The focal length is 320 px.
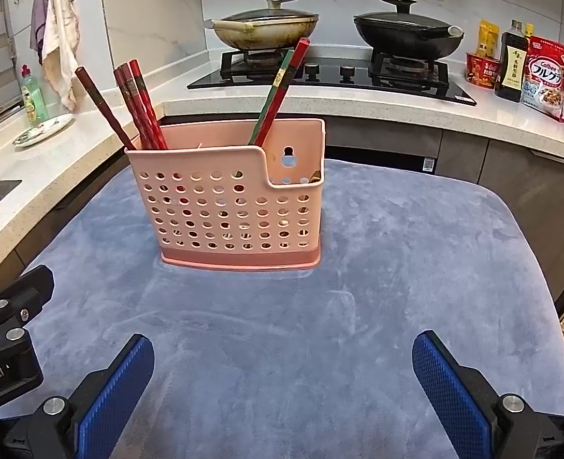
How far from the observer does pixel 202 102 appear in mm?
711

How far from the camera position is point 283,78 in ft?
0.709

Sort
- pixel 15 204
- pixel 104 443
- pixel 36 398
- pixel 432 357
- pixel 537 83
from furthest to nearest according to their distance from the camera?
pixel 537 83, pixel 15 204, pixel 36 398, pixel 432 357, pixel 104 443

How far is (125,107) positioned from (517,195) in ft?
3.433

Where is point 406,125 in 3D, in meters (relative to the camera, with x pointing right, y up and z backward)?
(0.275, 0.233, -0.650)

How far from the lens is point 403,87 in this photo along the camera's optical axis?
2.348 ft

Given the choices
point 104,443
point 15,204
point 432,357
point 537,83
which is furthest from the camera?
point 537,83

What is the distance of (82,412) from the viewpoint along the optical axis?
0.065 meters

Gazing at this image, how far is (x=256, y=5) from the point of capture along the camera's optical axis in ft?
3.353

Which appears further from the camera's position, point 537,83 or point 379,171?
point 537,83

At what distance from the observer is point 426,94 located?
686mm

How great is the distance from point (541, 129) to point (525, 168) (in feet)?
0.373

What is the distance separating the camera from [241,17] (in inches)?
29.67

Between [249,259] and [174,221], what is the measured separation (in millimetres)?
89

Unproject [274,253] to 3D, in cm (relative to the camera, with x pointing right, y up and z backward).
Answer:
(-0.8, -2.5, -33.6)

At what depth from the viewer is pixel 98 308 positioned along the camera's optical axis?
30.5 centimetres

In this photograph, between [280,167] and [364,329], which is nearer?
[364,329]

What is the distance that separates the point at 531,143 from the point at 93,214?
903 mm

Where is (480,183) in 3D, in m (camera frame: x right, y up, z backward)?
(0.491, 0.120, -0.683)

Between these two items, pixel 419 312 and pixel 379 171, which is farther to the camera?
pixel 379 171

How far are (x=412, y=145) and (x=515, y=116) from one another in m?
0.317

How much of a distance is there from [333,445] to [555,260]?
992 mm

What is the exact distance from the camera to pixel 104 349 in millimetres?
267
